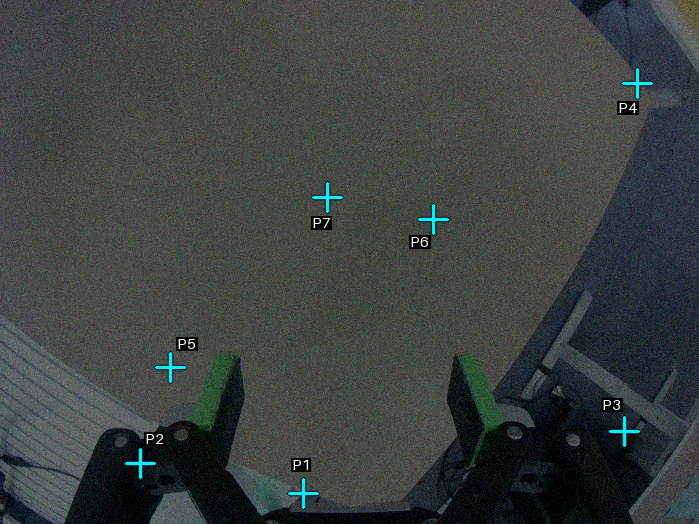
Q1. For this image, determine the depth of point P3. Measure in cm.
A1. About 159.8 cm

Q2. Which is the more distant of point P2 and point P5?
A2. Point P5

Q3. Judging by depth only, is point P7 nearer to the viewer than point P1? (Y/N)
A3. Y

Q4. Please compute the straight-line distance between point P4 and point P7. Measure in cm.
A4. About 38.7 cm

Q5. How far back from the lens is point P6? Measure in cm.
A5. About 33.0 cm

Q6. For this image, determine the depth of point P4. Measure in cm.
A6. About 33.6 cm

